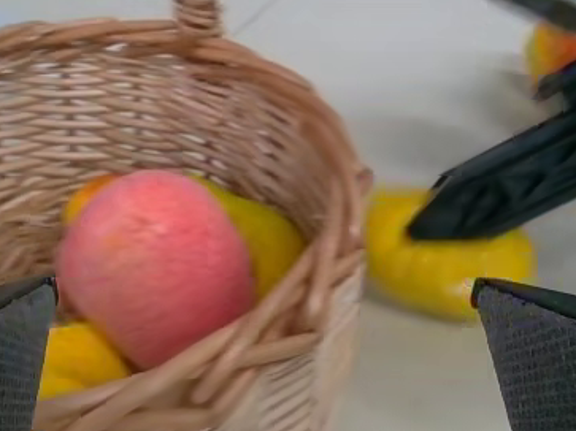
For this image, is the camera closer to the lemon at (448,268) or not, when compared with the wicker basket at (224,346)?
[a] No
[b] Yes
a
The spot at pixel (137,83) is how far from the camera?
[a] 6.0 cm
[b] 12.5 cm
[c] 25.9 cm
c
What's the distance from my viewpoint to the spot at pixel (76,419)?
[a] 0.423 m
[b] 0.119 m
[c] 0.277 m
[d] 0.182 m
b
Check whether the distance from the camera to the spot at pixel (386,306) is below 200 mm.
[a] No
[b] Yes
a
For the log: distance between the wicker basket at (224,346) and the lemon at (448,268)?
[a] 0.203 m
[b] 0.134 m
b
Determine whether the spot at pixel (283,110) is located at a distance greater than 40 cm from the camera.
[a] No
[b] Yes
a
